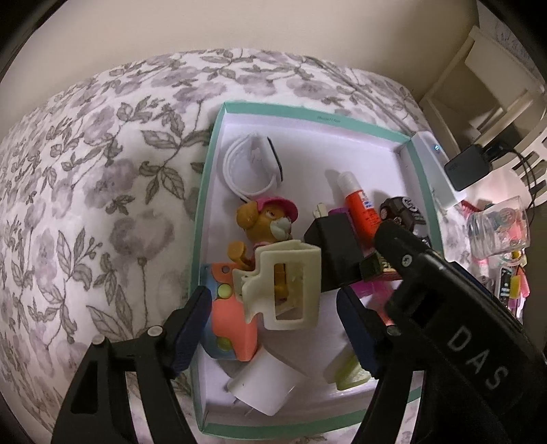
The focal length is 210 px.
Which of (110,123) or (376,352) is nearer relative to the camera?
(376,352)

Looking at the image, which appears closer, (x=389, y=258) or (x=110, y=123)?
(x=389, y=258)

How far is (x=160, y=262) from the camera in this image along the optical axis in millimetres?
154

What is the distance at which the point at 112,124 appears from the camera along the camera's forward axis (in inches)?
7.37

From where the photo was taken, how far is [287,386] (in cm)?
11.4

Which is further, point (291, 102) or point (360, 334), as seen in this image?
point (291, 102)

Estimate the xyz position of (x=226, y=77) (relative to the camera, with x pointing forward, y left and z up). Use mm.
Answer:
(230, 65, 221)

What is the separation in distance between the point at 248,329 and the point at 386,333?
8.9cm

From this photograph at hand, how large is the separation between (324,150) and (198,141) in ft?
0.432

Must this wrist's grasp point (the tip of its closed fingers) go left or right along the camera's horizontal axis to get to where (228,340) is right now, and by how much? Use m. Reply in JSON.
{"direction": "left", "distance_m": 0.029}

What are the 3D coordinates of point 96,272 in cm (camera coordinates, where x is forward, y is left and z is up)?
(14.1, 16.2, -3.5)

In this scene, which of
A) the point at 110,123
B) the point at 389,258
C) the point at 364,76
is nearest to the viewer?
the point at 389,258

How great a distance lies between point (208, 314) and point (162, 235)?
0.091m

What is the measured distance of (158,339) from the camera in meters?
0.067

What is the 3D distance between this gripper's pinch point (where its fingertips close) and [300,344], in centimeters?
5.8

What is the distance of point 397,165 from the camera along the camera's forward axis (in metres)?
0.219

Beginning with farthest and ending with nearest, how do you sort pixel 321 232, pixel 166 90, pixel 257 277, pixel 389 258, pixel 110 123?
pixel 166 90, pixel 110 123, pixel 321 232, pixel 257 277, pixel 389 258

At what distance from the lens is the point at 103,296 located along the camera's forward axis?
5.37 inches

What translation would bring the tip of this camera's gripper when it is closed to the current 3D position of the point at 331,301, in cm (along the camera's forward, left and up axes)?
(3.0, -4.8, -1.9)

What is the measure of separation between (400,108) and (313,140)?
23.4 centimetres

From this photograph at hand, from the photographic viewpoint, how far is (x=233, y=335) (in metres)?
0.125

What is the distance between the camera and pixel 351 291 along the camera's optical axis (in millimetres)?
100

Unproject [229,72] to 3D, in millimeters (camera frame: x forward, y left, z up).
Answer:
(235, 63, 237)

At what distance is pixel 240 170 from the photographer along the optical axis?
184mm

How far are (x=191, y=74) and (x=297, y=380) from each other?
379 millimetres

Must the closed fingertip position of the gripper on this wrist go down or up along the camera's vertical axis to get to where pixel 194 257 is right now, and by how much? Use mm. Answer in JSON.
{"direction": "up", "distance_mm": 20}

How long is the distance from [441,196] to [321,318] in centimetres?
23.3
